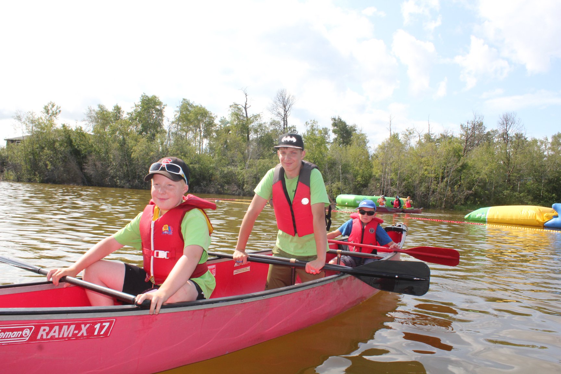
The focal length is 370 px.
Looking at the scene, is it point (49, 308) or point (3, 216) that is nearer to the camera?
point (49, 308)

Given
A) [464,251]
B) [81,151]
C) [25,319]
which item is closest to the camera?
[25,319]

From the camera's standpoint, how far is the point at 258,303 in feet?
10.2

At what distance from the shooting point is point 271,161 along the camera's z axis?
125 ft

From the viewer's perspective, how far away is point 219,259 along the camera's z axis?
13.6 ft

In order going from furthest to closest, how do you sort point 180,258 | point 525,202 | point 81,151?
point 81,151
point 525,202
point 180,258

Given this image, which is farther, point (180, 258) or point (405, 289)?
point (405, 289)

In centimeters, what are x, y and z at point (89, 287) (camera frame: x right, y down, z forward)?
(-126, 66, 245)

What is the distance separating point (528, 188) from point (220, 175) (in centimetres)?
2783

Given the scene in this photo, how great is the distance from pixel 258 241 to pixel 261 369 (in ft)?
17.0

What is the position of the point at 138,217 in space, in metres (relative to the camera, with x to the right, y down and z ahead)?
(-1.10, 0.24, 2.90)

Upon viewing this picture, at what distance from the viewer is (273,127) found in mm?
44062

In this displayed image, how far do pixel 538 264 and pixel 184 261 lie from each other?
806 cm

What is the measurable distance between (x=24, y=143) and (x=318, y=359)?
138ft

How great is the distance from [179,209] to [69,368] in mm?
1152

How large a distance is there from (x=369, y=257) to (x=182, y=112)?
1790 inches

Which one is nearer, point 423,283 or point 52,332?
point 52,332

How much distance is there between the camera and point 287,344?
3.41 m

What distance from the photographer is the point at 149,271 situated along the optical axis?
2.85m

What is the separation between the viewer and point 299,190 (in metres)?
3.36

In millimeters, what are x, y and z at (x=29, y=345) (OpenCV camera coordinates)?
(-1396, 883, 2068)

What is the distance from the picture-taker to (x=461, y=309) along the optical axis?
184 inches

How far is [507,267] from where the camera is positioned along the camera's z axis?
23.8 ft
